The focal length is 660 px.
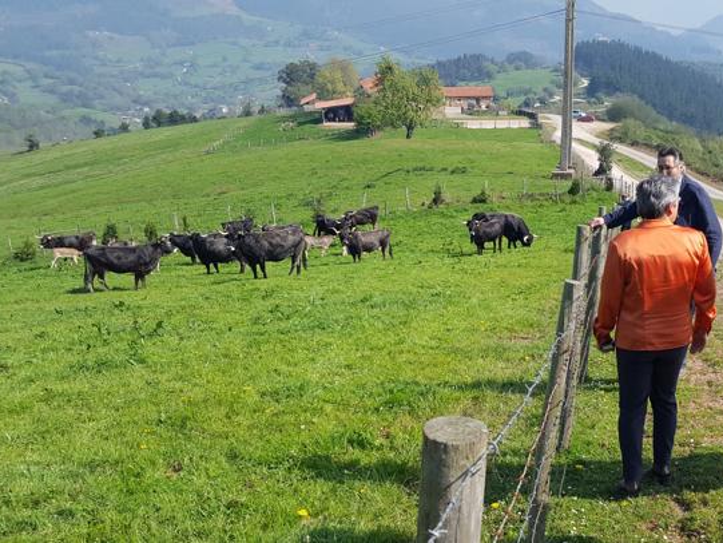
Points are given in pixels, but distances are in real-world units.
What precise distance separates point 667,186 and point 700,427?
11.8 feet

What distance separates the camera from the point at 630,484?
658 cm

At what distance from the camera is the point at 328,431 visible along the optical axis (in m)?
8.27

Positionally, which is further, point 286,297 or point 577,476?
point 286,297

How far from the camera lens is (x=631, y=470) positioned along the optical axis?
6.56 metres

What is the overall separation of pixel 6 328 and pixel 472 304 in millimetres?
12336

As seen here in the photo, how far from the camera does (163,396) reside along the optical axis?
9.97 m

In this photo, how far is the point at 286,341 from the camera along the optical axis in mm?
12713

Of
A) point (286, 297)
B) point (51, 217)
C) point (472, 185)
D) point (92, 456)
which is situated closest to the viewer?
point (92, 456)

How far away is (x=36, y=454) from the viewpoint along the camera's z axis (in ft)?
26.8

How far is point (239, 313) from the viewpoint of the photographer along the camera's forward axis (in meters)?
16.0

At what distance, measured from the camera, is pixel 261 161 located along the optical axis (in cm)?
6960

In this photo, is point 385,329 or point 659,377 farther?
point 385,329

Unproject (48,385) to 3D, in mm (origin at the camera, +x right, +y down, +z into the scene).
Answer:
(-5264, 1924, 11038)

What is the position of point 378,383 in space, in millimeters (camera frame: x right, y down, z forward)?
(260, 1680, 10020)

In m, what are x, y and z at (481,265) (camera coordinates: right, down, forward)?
(3.81, -0.19, 21.20)

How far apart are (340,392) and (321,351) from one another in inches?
88.2

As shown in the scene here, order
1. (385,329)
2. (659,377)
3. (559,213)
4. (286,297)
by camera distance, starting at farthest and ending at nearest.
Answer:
(559,213), (286,297), (385,329), (659,377)

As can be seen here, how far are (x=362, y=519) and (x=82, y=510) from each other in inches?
113

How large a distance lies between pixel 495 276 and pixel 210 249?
1268cm

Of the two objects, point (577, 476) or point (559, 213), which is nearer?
point (577, 476)

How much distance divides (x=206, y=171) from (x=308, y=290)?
168ft

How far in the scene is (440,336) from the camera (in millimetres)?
12533
